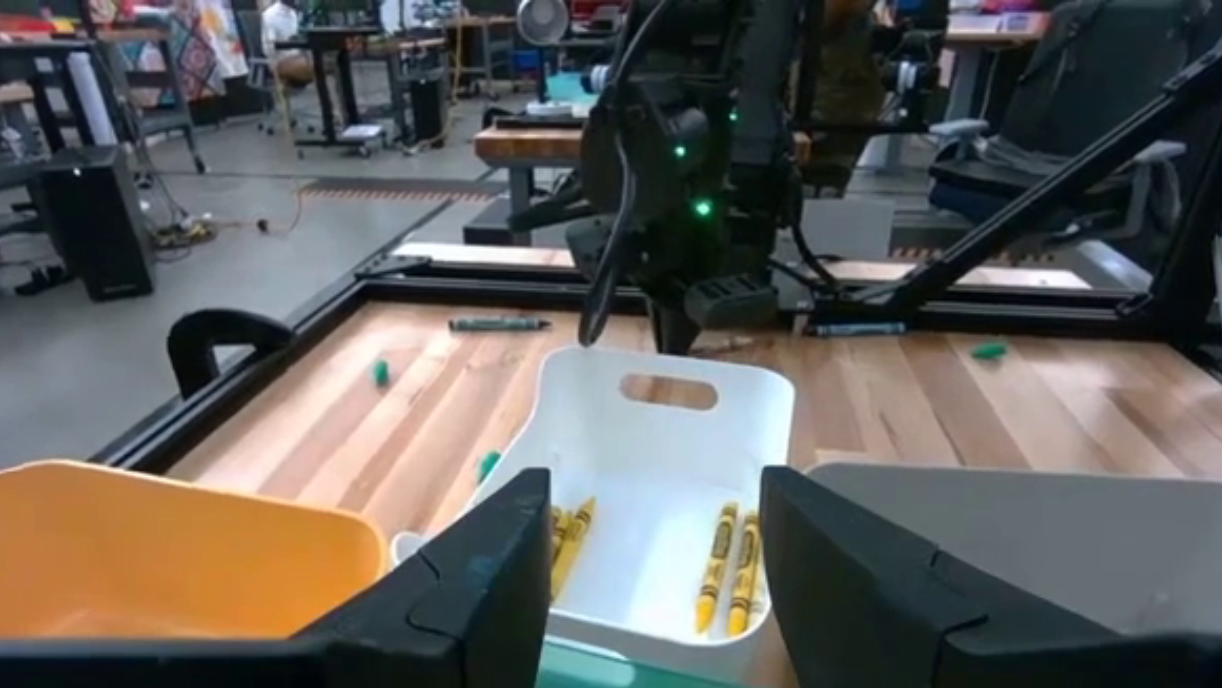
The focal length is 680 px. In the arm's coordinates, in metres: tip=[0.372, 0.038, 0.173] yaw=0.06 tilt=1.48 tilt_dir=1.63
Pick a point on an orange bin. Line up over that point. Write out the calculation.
Orange bin: pixel (74, 550)
Where the gripper would land: below the image
Error right in the image: about -0.255 m
Error up in the image: about 0.158 m
Image right, in the arm's axes = (cos(yaw), sin(yaw)) = (cos(0.06), sin(0.06)) = (0.998, 0.060)
Image up, in the arm's axes = (-sin(yaw), cos(yaw)) = (-0.060, 0.998)
Move = error right * image right + error up * image up = -0.255 * (0.998, 0.060) + 0.158 * (-0.060, 0.998) = (-0.264, 0.142) m
Goal = tip + move = (0.372, 0.038) + (-0.264, 0.142) = (0.108, 0.180) m
Distance to move = sqrt((-0.264)^2 + 0.142^2) = 0.300 m
Lined up before moving (within 0.02 m)? 0.300 >= 0.02, so no
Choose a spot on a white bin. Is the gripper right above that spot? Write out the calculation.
White bin: pixel (663, 461)
Where the gripper would land: below the image
Error right in the image: about 0.026 m
Error up in the image: about 0.266 m
Image right, in the arm's axes = (cos(yaw), sin(yaw)) = (cos(0.06), sin(0.06)) = (0.998, 0.060)
Image up, in the arm's axes = (-sin(yaw), cos(yaw)) = (-0.060, 0.998)
Move = error right * image right + error up * image up = 0.026 * (0.998, 0.060) + 0.266 * (-0.060, 0.998) = (0.010, 0.267) m
Goal = tip + move = (0.372, 0.038) + (0.010, 0.267) = (0.382, 0.305) m
Distance to move = sqrt(0.010^2 + 0.267^2) = 0.267 m
Lined up (within 0.02 m)? 0.267 >= 0.02, so no
